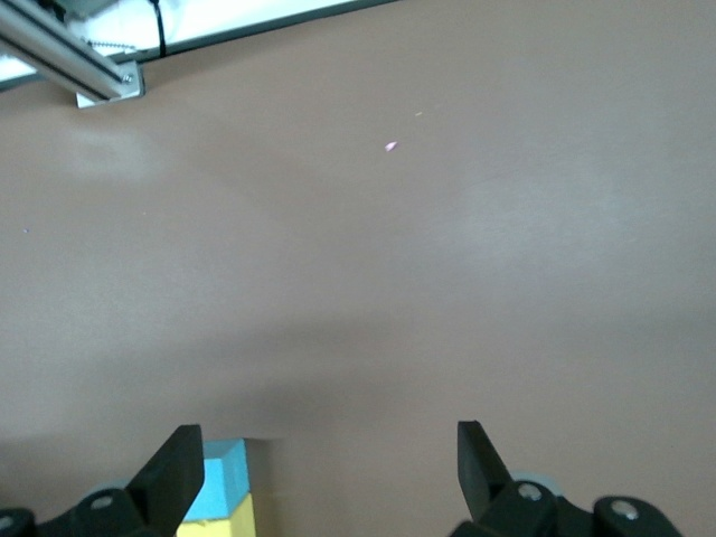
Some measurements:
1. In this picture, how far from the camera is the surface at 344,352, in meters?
0.477 m
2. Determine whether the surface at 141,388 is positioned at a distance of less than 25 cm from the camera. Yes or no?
no
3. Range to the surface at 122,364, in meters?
0.505 m
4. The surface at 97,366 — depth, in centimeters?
50.8 cm
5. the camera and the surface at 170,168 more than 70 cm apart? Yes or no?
no
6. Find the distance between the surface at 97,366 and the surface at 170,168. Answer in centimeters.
24.9 cm
